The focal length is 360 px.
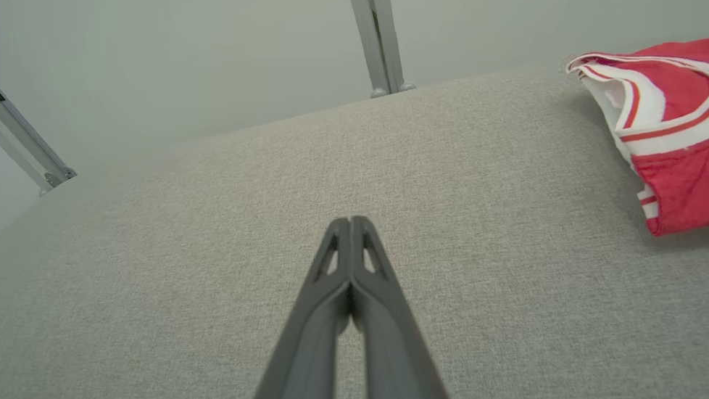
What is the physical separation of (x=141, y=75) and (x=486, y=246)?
0.926 metres

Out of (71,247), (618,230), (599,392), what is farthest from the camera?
(71,247)

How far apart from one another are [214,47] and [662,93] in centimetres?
81.5

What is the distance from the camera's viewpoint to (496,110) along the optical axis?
1.204 feet

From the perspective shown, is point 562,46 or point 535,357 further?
point 562,46

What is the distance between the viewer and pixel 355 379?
0.205 meters

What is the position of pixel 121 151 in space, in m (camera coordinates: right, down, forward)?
(-0.674, -0.140, 0.990)

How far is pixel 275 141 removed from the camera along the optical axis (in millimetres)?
450

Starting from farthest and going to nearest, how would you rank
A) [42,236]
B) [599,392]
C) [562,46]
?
[562,46]
[42,236]
[599,392]

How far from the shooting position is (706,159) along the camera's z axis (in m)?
0.199

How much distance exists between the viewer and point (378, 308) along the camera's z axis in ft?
0.238

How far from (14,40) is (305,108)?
0.738 meters

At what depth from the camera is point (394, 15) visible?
733mm

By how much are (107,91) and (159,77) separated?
164mm

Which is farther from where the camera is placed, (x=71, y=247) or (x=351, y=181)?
(x=71, y=247)

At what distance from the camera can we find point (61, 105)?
0.909 meters

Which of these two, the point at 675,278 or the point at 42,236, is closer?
the point at 675,278

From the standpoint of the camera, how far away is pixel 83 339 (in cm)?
27.9

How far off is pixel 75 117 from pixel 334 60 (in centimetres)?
74.6

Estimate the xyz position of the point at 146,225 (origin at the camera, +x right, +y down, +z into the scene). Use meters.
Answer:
(-0.225, 0.029, 0.374)

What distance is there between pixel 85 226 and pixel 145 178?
0.320ft

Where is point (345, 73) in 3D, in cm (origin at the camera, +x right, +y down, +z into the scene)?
(-2.2, -29.0, 82.1)

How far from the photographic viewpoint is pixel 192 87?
2.815ft
